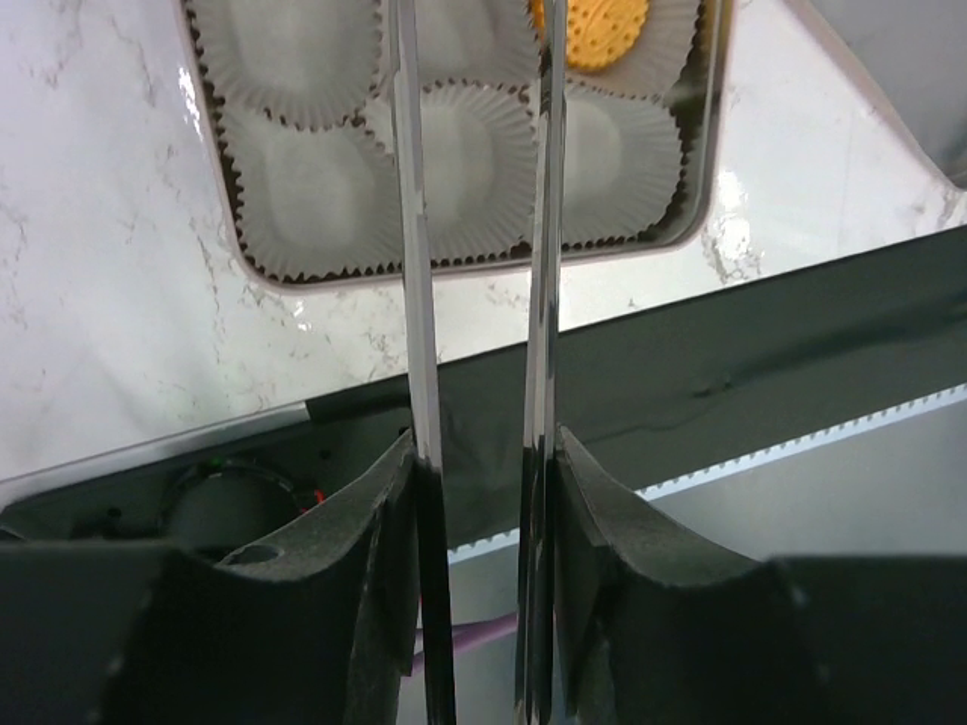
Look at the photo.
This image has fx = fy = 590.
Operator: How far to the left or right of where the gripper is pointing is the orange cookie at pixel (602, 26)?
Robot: For the orange cookie at pixel (602, 26): 4.5 centimeters to the right.
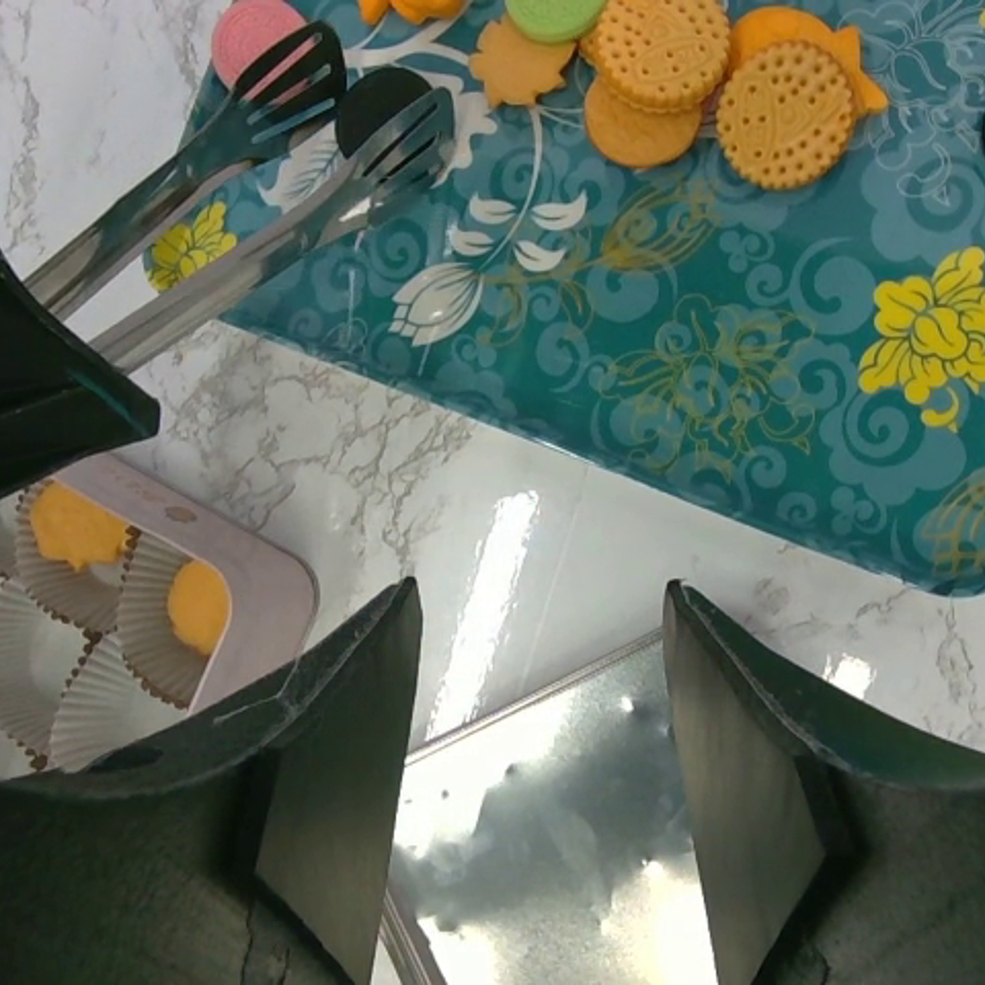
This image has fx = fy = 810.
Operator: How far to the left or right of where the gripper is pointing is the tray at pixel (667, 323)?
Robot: For the tray at pixel (667, 323): 4.9 centimeters to the right.
